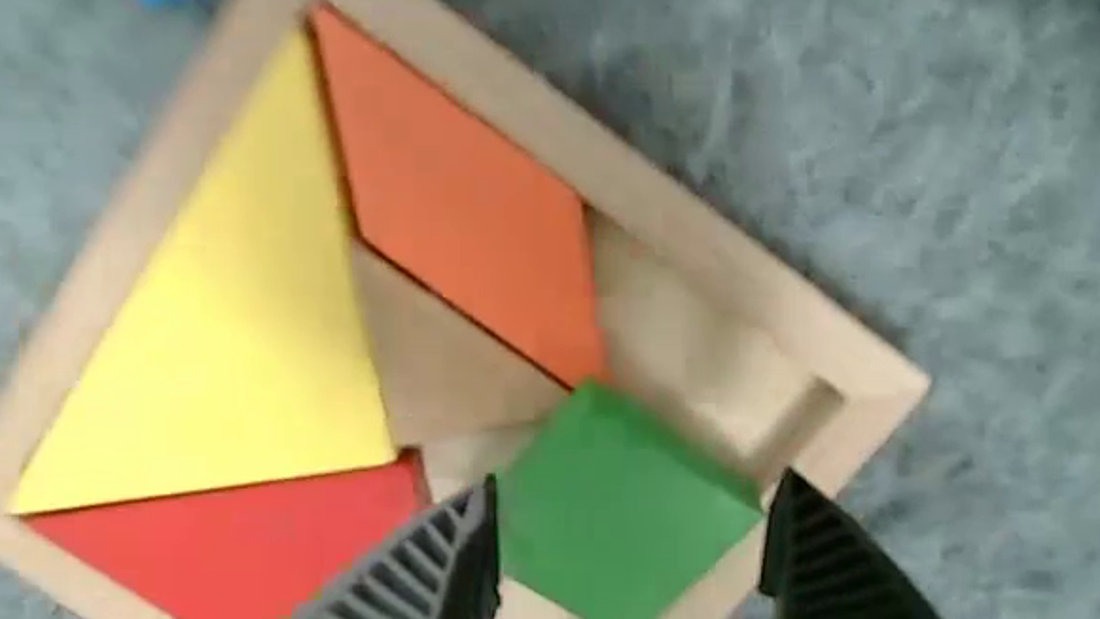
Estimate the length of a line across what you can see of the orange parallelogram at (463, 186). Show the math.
True size ≈ 2.6 cm
Edges: (401, 271), (501, 135)
Size in pixels = √((501 − 401)² + (271 − 135)²) = 169 px
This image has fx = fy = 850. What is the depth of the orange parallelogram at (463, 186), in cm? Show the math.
Depth = focal length × true size / size in pixels = 850 × 2.6 / 169 = 13.1 cm
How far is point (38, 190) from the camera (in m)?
0.138
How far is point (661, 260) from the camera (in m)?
0.136
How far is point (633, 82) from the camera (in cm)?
12.9
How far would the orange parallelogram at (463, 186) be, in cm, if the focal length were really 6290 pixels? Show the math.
Depth = focal length × true size / size in pixels = 6290 × 2.6 / 169 = 96.8 cm
